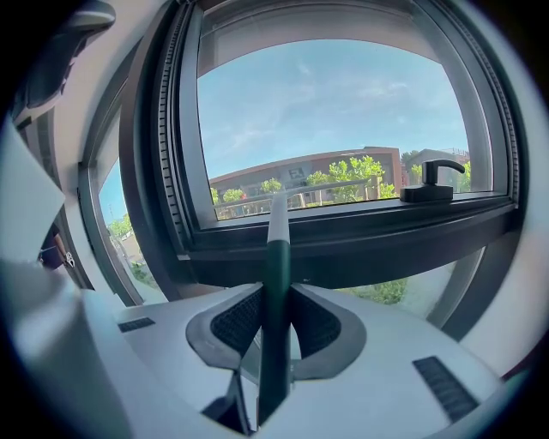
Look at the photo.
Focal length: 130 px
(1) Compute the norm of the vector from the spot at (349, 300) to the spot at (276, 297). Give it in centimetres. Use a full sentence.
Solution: The vector from the spot at (349, 300) to the spot at (276, 297) has a length of 5.5 centimetres.
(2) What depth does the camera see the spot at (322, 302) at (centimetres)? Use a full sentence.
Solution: In this image, the depth of the spot at (322, 302) is roughly 6.5 centimetres.
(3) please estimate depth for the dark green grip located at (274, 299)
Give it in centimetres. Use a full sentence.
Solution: The photo places the dark green grip located at (274, 299) at a depth of 9.3 centimetres.
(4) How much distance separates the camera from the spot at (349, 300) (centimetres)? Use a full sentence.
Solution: Seen from the camera, the spot at (349, 300) lies at a depth of 6.3 centimetres.
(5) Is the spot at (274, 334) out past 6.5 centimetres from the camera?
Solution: Yep
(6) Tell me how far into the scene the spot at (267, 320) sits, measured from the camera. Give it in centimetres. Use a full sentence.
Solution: In this image, the depth of the spot at (267, 320) is roughly 8.8 centimetres.
